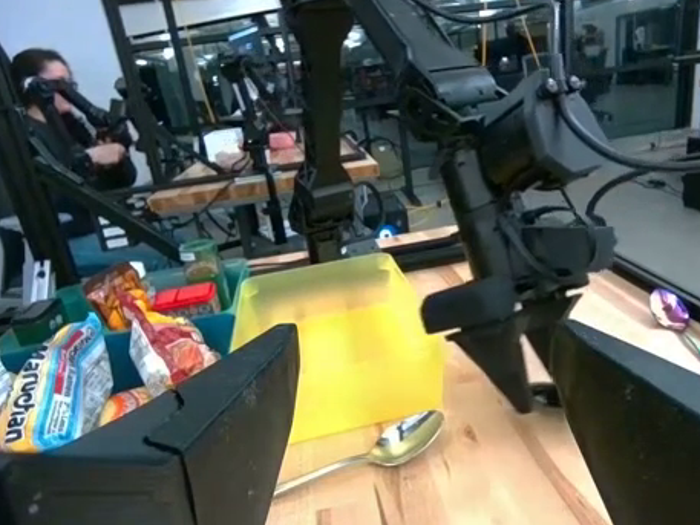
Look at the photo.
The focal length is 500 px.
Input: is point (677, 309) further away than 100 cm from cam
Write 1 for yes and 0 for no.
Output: 0
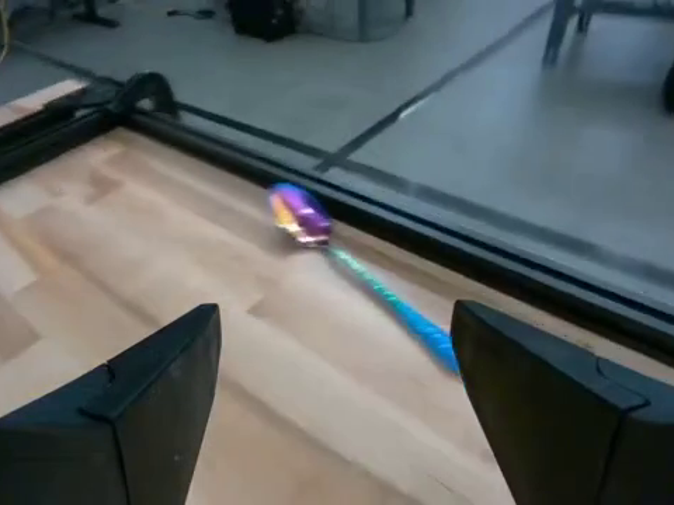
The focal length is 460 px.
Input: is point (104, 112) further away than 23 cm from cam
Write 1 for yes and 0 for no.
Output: 1
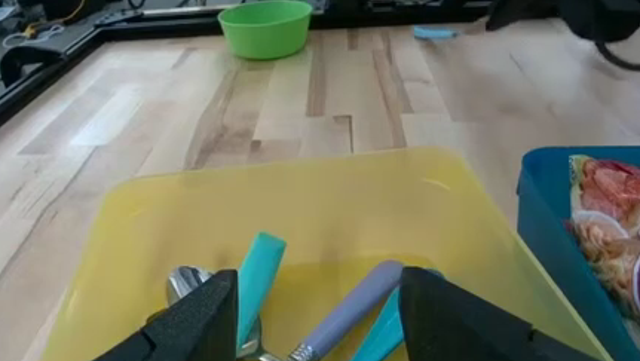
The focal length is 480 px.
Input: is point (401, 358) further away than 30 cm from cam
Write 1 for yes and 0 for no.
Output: 0
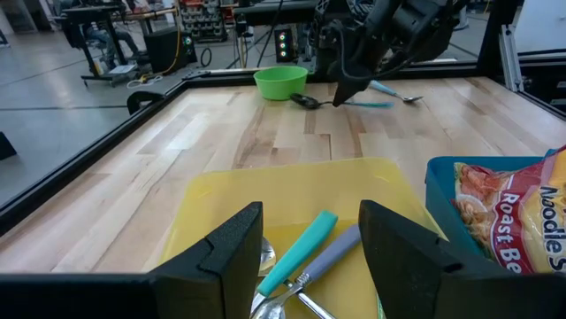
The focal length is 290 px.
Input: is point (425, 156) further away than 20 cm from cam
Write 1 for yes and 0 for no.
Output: 1
